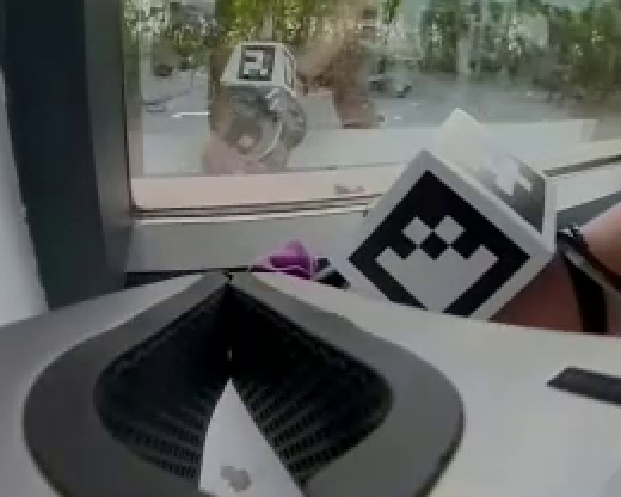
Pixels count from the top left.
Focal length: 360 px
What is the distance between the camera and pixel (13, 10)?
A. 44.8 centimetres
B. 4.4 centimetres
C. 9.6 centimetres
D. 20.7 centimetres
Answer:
C
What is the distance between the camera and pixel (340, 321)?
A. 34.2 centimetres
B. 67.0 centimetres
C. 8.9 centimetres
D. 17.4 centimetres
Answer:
C
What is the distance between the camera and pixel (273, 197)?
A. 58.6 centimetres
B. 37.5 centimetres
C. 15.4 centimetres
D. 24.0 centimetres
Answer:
B
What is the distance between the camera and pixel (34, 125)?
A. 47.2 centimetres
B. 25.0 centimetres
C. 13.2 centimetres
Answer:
C
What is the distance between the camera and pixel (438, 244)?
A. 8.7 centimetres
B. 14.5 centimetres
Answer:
B
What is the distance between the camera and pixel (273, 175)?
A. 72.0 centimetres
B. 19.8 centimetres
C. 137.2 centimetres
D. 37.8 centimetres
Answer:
D
